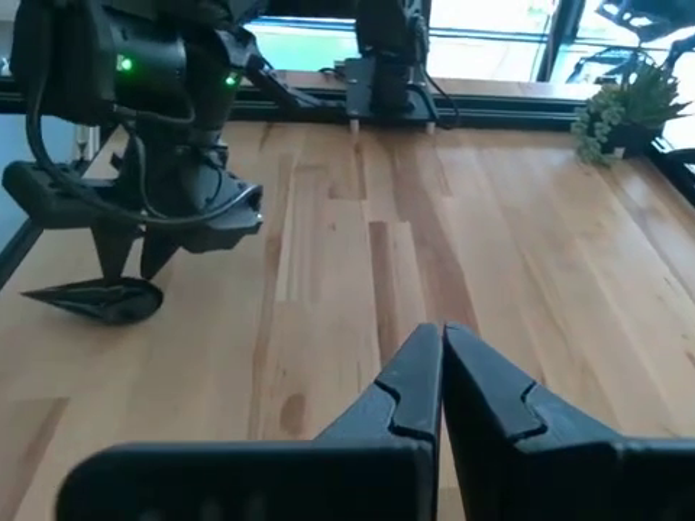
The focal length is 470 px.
Is it the surface at column 633, row 35 or the surface at column 539, row 417 that's farther from the camera?
[A] the surface at column 539, row 417
[B] the surface at column 633, row 35
Answer: B
Is it the surface at column 426, row 391 or the surface at column 581, row 55 that's farther from the camera?
[A] the surface at column 426, row 391
[B] the surface at column 581, row 55
Answer: B
What is the distance between the surface at column 681, row 34 and the surface at column 426, row 391, measured point to point?
[A] 6.5 meters
[B] 3.7 meters
Answer: B
Depth of the surface at column 475, row 36 from the viewer?
[A] 3.2 meters
[B] 6.6 meters
[C] 13.6 meters
[D] 28.2 meters
Answer: A
Length of the straight line joining the surface at column 475, row 48 and the surface at column 633, row 35?
[A] 0.6 meters
[B] 0.4 meters
[C] 1.0 meters
Answer: C
Find the distance between the surface at column 681, row 34 and the camera.
[A] 5.0 meters
[B] 2.8 meters
[C] 1.5 meters
Answer: B
distance from camera to the surface at column 475, row 48?
[A] 3.1 meters
[B] 1.4 meters
[C] 6.8 meters
Answer: A
